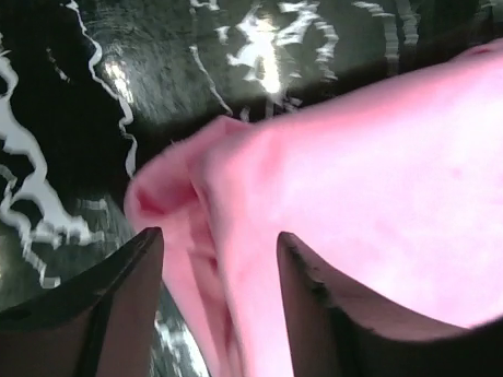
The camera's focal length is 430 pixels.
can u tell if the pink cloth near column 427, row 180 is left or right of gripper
right
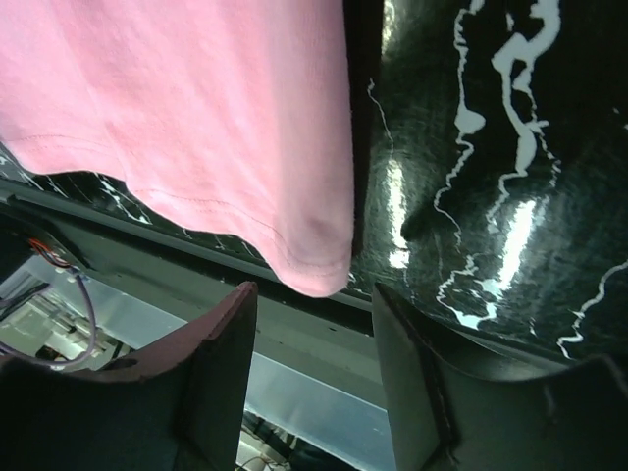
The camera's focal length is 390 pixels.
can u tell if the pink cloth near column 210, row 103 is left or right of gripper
left
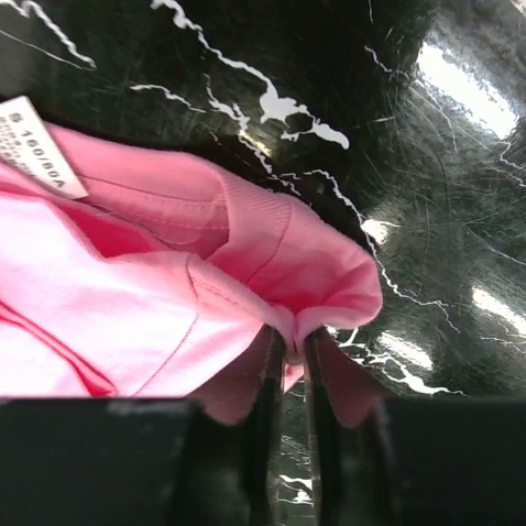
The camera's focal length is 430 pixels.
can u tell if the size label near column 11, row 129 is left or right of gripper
left
